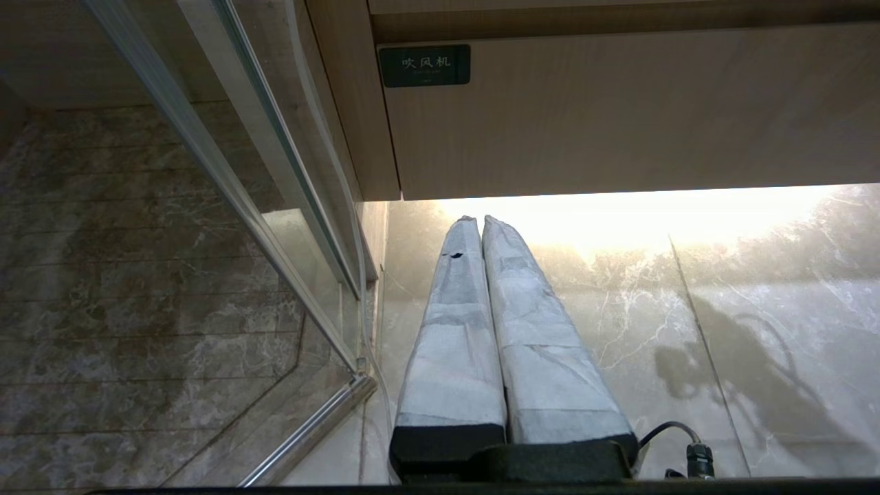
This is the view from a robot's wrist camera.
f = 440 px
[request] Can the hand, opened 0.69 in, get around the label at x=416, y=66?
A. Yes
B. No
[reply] B
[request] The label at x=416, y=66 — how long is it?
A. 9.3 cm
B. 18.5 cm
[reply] A
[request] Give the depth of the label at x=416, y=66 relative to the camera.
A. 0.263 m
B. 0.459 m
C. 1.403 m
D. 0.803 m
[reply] B
